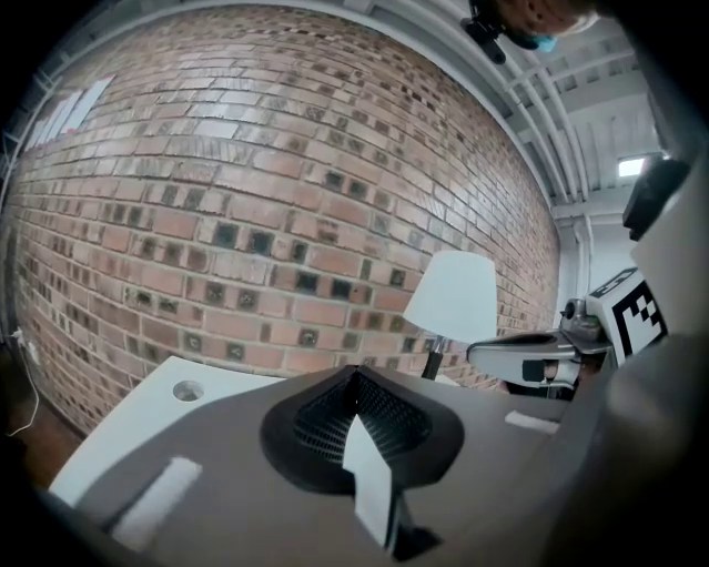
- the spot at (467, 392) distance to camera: 2.5 in
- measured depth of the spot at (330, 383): 3.3 in
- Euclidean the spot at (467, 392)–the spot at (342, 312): 12.7 in
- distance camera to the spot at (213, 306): 10.9 in
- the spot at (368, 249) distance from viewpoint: 15.2 in
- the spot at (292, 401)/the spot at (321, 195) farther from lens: the spot at (321, 195)
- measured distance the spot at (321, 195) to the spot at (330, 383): 14.1 in
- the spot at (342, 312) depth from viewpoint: 14.7 in
